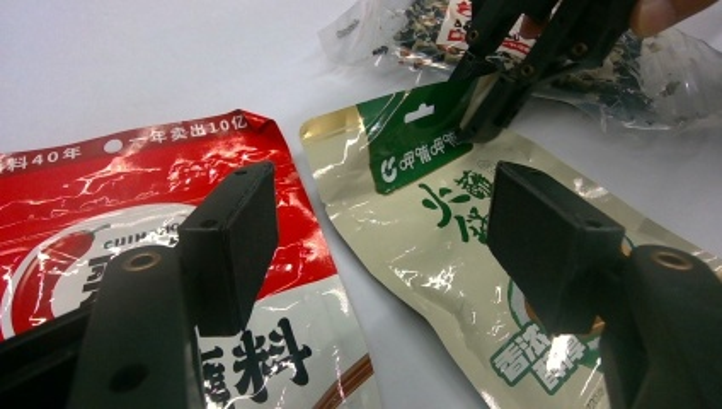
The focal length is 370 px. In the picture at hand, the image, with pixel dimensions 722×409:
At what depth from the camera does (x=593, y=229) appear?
0.238 ft

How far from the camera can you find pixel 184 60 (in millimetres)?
240

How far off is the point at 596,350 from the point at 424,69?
18.2 centimetres

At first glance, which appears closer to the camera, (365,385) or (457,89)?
(365,385)

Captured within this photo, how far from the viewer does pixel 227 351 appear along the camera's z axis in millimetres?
132

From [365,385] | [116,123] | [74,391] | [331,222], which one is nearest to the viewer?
[74,391]

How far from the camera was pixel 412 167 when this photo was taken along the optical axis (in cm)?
19.2

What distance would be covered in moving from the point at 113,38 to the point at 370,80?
17.6cm

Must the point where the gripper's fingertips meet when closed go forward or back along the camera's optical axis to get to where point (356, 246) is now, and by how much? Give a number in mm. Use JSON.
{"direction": "forward", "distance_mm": 60}

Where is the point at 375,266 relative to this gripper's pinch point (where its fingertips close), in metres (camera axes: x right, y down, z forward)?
(0.002, 0.032, 0.055)

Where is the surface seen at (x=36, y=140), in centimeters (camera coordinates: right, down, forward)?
(-16.7, -3.3, 18.9)

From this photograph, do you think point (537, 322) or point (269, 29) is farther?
point (269, 29)

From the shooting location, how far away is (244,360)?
0.429ft

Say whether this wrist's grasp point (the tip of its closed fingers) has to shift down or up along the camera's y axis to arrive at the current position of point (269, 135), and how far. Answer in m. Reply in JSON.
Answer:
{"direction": "up", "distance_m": 0.031}

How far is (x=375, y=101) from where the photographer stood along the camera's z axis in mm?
180

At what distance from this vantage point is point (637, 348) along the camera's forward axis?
2.47 inches

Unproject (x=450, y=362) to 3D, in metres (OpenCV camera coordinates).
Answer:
(0.035, 0.061, 0.142)

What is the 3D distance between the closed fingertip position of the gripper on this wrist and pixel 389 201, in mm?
78

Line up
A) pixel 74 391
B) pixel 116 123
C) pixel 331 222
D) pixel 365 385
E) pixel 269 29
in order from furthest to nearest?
pixel 269 29 → pixel 116 123 → pixel 331 222 → pixel 365 385 → pixel 74 391

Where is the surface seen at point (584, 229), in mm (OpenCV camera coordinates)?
(44, 5, 73)

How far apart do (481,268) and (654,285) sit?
3.72 inches

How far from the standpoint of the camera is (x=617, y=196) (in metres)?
0.202

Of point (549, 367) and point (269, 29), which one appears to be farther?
point (269, 29)

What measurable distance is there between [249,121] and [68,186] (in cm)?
8.4

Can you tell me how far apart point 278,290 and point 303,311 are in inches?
0.54

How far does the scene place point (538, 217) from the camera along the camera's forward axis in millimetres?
86
